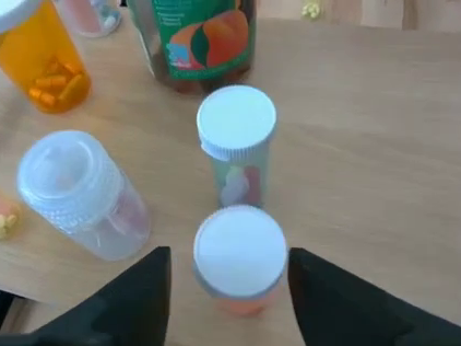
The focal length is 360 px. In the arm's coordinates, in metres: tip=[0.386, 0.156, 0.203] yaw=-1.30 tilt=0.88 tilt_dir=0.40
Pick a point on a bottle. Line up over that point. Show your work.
Bottle: pixel (240, 261)
Where the gripper would land: (231, 262)
Error right in the image ≈ 0.003 m
Error up in the image ≈ -0.004 m
Image right, in the arm's axes = (cos(yaw), sin(yaw)) = (cos(-1.30), sin(-1.30)) = (0.267, -0.964)
Image up, in the arm's axes = (-sin(yaw), cos(yaw)) = (0.964, 0.267)
Move = error right · image right + error up · image up = 0.003 · (0.267, -0.964) + (-0.004) · (0.964, 0.267) = (-0.003, -0.004) m
New position = tip + move = (0.386, 0.156) + (-0.003, -0.004) = (0.383, 0.152) m
Length of the move = √((-0.003)² + (-0.004)²) = 0.005 m
Already lined up (within 0.02 m)? 0.005 < 0.02, so yes
